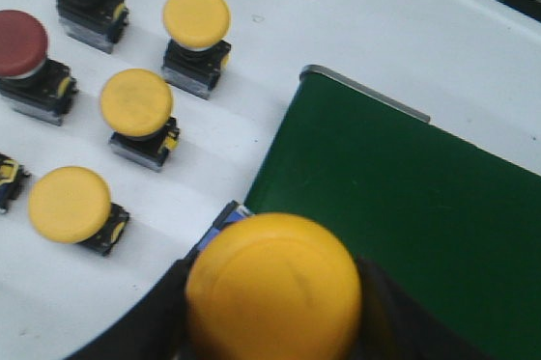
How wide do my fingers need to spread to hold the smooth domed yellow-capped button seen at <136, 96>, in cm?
3.7 cm
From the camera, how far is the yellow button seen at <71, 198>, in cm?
23.2 cm
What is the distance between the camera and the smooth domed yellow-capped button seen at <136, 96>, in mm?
252 mm
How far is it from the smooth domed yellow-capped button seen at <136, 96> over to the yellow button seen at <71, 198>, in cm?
6.2 cm
